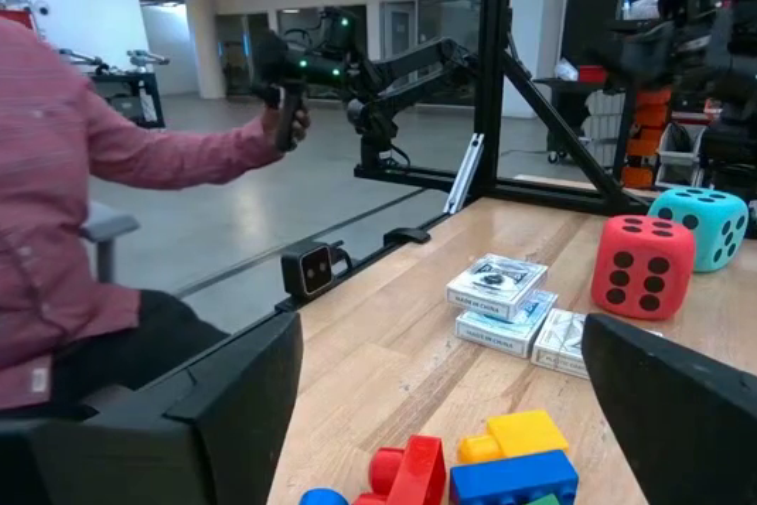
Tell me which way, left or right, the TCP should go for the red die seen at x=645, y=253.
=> Right
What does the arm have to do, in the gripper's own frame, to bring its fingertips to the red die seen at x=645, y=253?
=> 20.4 cm to the right; 8.6 cm down; 28.0 cm forward
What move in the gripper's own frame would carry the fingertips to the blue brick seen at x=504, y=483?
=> 4.0 cm to the right; 12.8 cm down; 7.4 cm forward
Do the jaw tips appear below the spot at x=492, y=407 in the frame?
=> No
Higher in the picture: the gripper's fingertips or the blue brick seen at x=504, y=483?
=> The gripper's fingertips
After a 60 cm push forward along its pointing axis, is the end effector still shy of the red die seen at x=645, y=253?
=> No
